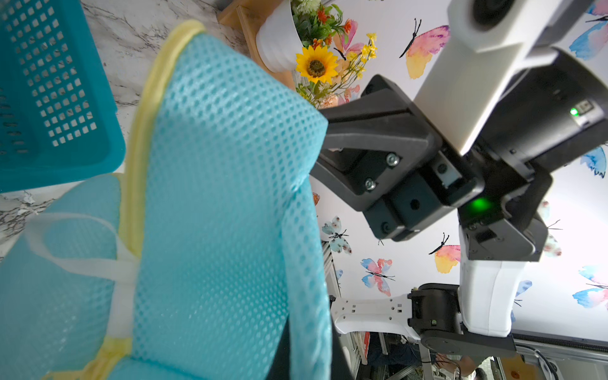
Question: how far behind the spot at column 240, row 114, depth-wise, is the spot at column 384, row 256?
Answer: The spot at column 384, row 256 is farther by 70.2 cm.

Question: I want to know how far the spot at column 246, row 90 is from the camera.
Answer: 6.7 cm from the camera.

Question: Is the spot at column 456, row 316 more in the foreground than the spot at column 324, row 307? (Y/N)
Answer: N

